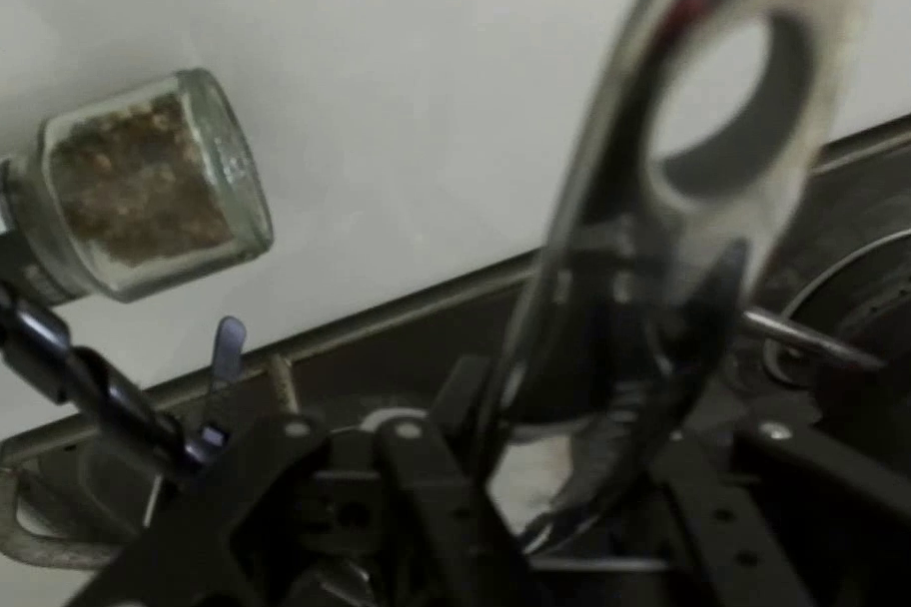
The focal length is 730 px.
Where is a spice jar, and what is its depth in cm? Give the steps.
Location: (121, 212)
Endpoints: (47, 120), (110, 296)
Apparent span = sqrt((110 - 47)**2 + (296 - 120)**2) = 187 px
Real span ~ 3.8 cm
Distance from the camera = focal length * real span / apparent span = 730 * 3.8 / 187 = 14.8 cm
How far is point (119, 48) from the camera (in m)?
0.164
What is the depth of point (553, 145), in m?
0.201
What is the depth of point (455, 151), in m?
0.196
